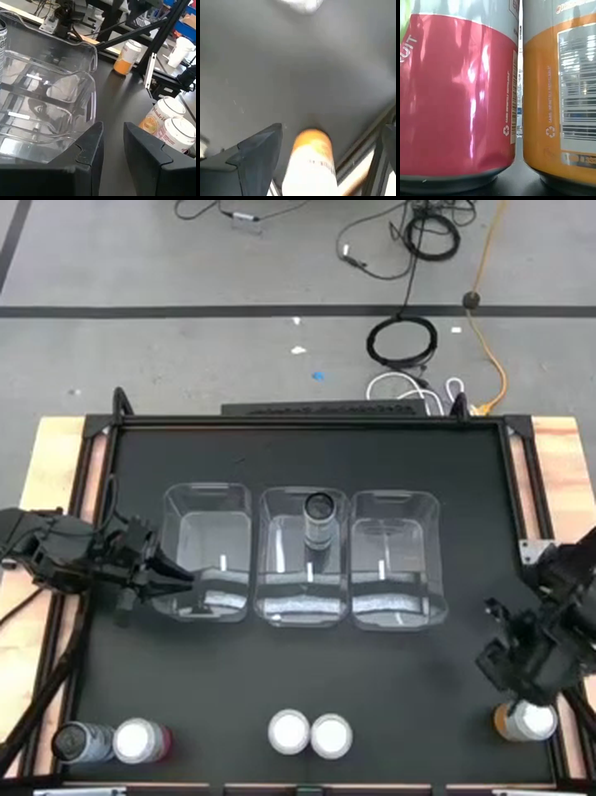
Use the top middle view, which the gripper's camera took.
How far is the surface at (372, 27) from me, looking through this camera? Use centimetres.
approximately 25.3 cm
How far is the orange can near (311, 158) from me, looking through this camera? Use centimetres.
approximately 22.5 cm
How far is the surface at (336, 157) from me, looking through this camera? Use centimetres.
approximately 32.0 cm
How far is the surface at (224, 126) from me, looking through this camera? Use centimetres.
approximately 33.2 cm
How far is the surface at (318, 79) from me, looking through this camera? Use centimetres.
approximately 28.7 cm
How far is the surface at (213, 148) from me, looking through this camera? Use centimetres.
approximately 34.6 cm
